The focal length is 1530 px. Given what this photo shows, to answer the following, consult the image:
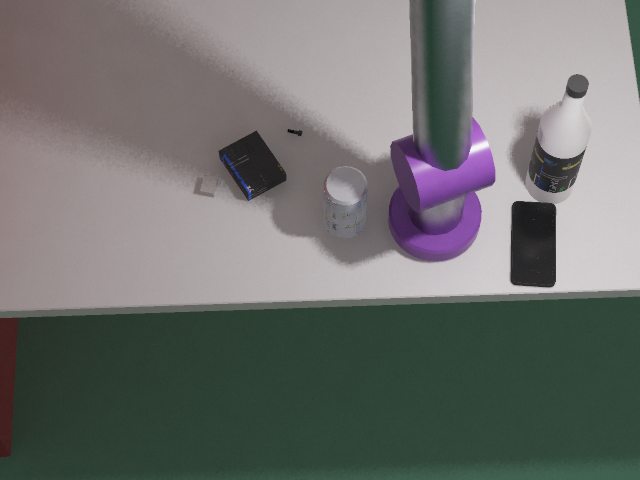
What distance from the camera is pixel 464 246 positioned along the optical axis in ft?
7.688

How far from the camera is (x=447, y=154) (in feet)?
7.018

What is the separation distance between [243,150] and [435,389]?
80.1cm

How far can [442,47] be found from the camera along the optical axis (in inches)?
77.06

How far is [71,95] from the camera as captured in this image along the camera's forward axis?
8.175 ft

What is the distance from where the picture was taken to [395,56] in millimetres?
2523

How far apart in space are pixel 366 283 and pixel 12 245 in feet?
1.813

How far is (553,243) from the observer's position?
2.366 m

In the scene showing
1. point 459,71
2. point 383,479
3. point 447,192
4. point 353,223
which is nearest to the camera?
point 459,71

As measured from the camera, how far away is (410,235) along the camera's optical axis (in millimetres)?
2342

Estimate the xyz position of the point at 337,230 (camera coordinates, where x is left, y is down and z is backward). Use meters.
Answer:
(-0.027, -0.015, -2.354)

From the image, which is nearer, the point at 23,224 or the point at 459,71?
the point at 459,71

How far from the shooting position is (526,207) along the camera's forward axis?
2.393 metres

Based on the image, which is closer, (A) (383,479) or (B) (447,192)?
(B) (447,192)

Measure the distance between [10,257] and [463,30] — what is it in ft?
2.746

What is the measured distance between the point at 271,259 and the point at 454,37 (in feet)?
1.850

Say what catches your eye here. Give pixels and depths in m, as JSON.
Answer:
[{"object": "box", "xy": [252, 165], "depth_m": 2.406}, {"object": "block", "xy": [209, 186], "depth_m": 2.404}]

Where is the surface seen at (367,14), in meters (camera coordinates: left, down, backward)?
(-0.079, -0.377, -2.559)
